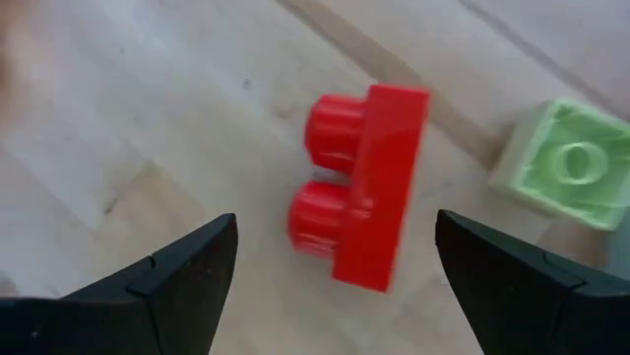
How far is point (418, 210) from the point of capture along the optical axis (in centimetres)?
12.7

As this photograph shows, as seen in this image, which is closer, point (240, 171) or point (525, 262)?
point (525, 262)

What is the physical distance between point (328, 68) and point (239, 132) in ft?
0.15

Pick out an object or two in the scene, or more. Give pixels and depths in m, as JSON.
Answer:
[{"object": "small red block", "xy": [364, 201], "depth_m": 0.098}, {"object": "light green block", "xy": [565, 162], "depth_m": 0.101}]

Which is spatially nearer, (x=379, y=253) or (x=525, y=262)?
(x=525, y=262)

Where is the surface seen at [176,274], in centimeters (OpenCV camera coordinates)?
(-2.8, 2.1, 6.6)

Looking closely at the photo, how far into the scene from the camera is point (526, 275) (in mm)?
68

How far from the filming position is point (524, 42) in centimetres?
12.1

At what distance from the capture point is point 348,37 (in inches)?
5.09

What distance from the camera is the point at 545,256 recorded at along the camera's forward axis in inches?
2.84

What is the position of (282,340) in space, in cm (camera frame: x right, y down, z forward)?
(-1.3, 7.0, 13.4)

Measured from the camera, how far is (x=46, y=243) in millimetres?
148

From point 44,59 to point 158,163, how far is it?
75mm

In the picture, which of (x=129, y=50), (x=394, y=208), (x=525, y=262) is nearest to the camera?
(x=525, y=262)

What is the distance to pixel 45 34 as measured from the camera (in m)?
0.15

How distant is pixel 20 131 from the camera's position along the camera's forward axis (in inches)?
5.87

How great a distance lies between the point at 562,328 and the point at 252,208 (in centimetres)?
10.6
